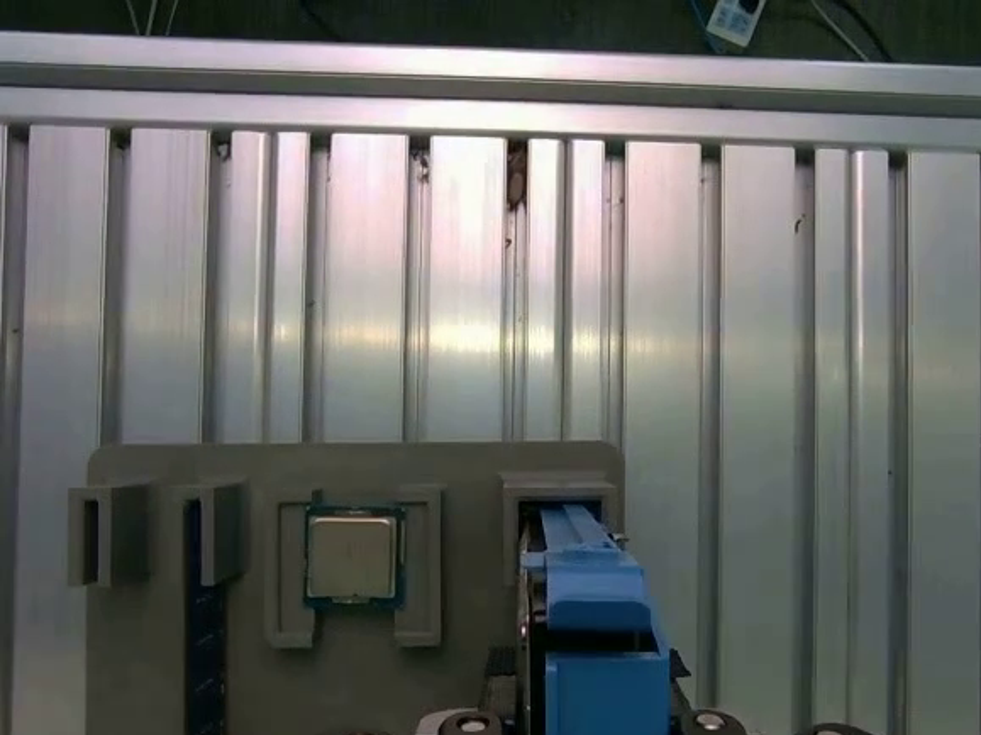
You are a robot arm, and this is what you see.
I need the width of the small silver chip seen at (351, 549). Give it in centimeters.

About 3.3 centimetres

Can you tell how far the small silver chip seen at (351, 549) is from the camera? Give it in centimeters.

About 24.7 centimetres

